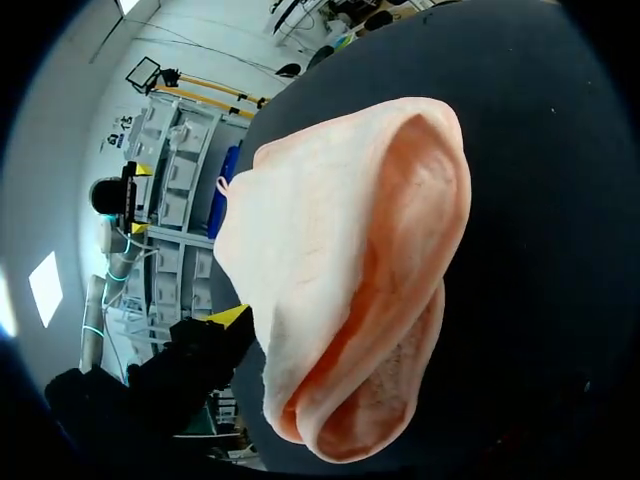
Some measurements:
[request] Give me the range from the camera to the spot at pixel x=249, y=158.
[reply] about 47.7 cm
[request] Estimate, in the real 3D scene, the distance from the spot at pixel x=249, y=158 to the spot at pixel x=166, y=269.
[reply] about 185.8 cm
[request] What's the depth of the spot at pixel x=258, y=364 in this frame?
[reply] about 25.6 cm
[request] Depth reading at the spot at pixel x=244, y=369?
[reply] about 30.8 cm
